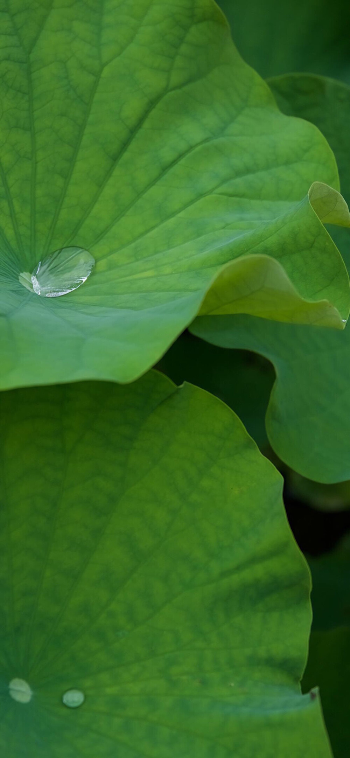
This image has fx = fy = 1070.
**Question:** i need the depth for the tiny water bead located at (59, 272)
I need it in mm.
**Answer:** Approximately 463 mm.

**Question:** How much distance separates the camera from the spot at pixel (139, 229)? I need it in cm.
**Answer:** 47.3 cm from the camera.

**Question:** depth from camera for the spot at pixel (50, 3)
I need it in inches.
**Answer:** The camera is 19.1 in from the spot at pixel (50, 3).

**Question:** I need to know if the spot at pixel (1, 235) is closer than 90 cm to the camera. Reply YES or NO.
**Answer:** YES

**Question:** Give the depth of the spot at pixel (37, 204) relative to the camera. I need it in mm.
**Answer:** The camera is 475 mm from the spot at pixel (37, 204).

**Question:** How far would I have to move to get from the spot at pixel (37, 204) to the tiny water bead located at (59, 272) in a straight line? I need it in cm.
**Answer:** That's roughly 3.5 cm.

